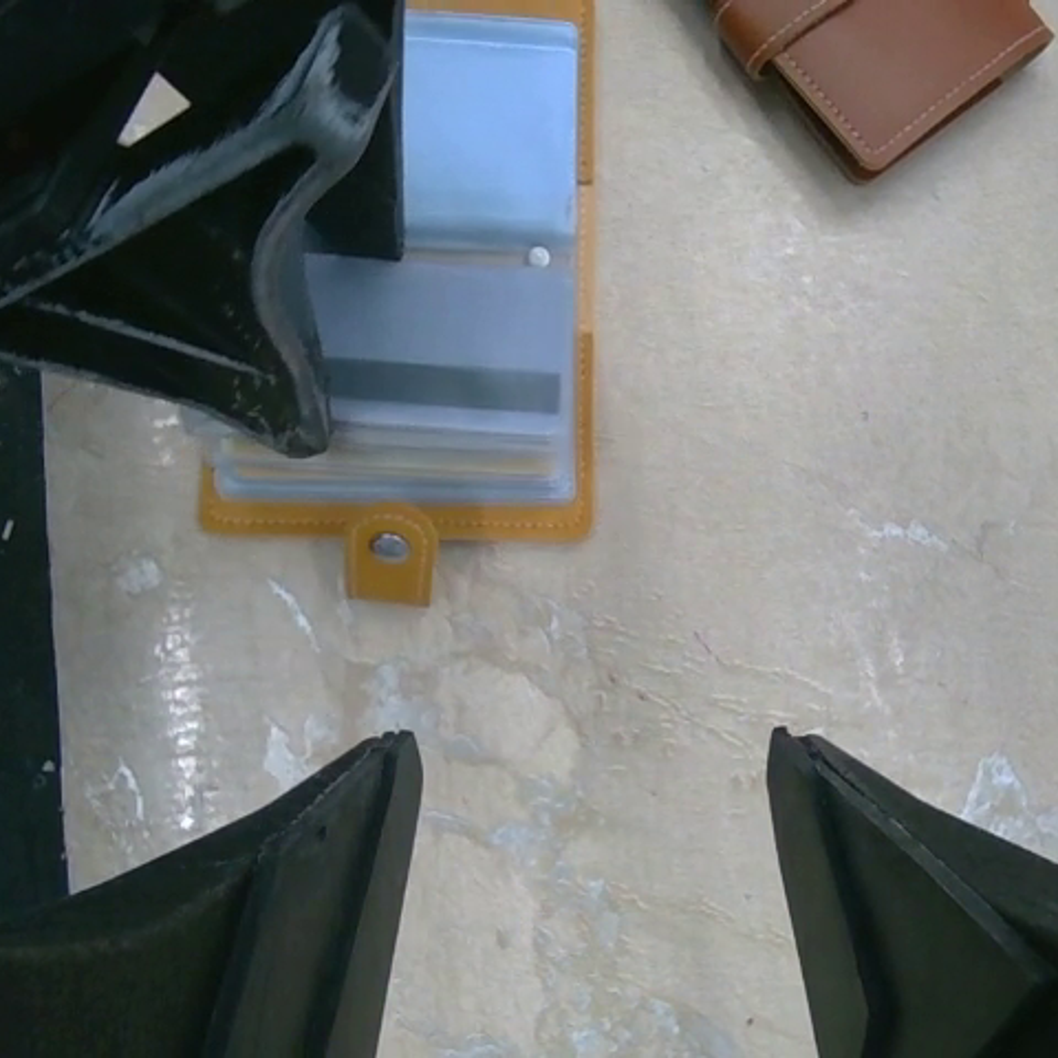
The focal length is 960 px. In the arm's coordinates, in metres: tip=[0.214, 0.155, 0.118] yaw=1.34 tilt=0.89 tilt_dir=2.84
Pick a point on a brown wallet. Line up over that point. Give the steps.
Brown wallet: at (884, 65)
Where the gripper would land: (554, 736)
Error right in the image ≈ 0.089 m
Error up in the image ≈ 0.183 m
Image right, in the arm's axes = (cos(yaw), sin(yaw)) = (cos(1.34), sin(1.34)) = (0.229, 0.973)
Image up, in the arm's axes = (-sin(yaw), cos(yaw)) = (-0.973, 0.229)
Move = error right × image right + error up × image up = 0.089 × (0.229, 0.973) + 0.183 × (-0.973, 0.229) = (-0.158, 0.129) m
Target = tip + move = (0.214, 0.155) + (-0.158, 0.129) = (0.056, 0.284) m
Distance to move = √((-0.158)² + 0.129²) = 0.204 m
Already lined up (within 0.02 m)? 0.204 ≥ 0.02, so no
